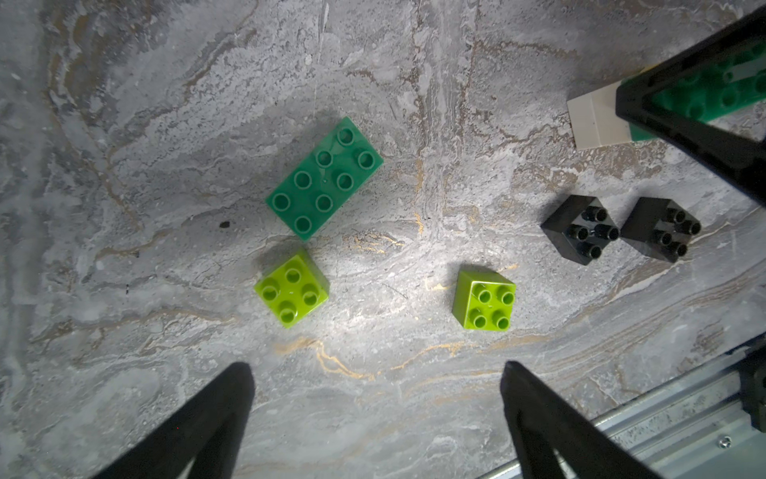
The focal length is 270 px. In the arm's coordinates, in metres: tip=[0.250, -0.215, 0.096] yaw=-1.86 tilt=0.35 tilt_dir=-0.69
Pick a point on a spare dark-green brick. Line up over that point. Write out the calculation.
Spare dark-green brick: pixel (324, 179)
Going straight down, the gripper lands at: (360, 291)
Error right in the picture ≈ -0.019 m
Error up in the picture ≈ 0.068 m
Picture right, in the arm's axes = (cos(yaw), sin(yaw)) = (cos(-1.86), sin(-1.86)) = (-0.285, -0.958)
Picture up, in the arm's axes = (-sin(yaw), cos(yaw)) = (0.958, -0.285)
Move = error right * picture right + error up * picture up = -0.019 * (-0.285, -0.958) + 0.068 * (0.958, -0.285) = (0.071, -0.001) m
New position = tip + move = (0.250, -0.215) + (0.071, -0.001) = (0.321, -0.216) m
Distance to move = sqrt(0.071^2 + (-0.001)^2) = 0.071 m
Lined up before moving (within 0.02 m)? 0.071 >= 0.02, so no
